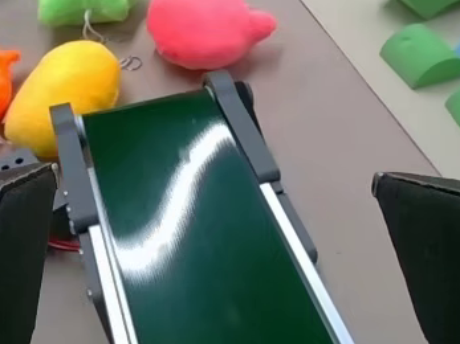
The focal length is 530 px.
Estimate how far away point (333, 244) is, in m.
0.33
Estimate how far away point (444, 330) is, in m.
0.08
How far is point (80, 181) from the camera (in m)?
0.29
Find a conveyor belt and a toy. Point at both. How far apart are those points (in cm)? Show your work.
Conveyor belt: pixel (219, 302), depth ≈ 24.3 cm
Toy: pixel (202, 24), depth ≈ 41.6 cm
Offset in the image plane ≈ 17.3 cm
Depth offset = 41.6 - 24.3 = 17.3 cm
Distance = sqrt(offset in the image plane^2 + depth offset^2) = sqrt(17.3^2 + 17.3^2) = 24.5 cm
